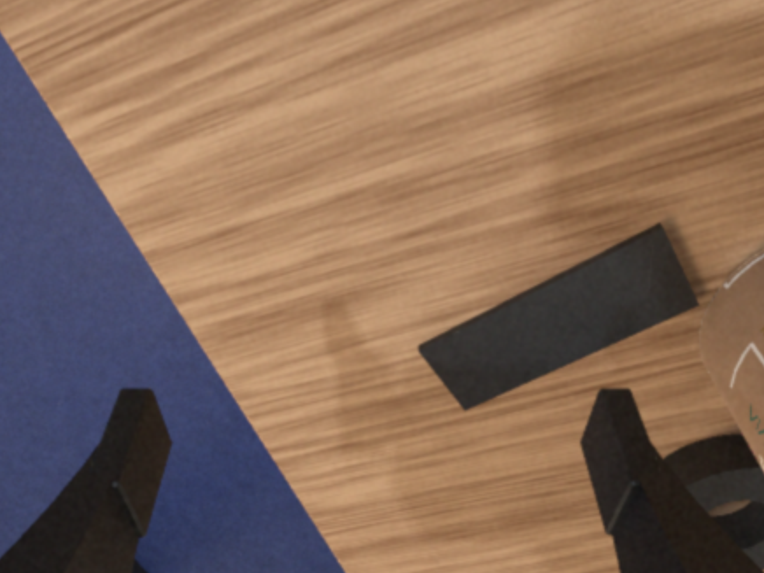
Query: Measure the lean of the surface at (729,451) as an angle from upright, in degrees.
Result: About 0 deg
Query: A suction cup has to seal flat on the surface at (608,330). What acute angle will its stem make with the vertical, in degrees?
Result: About 0 deg
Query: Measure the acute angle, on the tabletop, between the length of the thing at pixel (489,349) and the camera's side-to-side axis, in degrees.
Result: About 34 deg
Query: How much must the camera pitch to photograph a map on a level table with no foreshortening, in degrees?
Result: About 30 deg
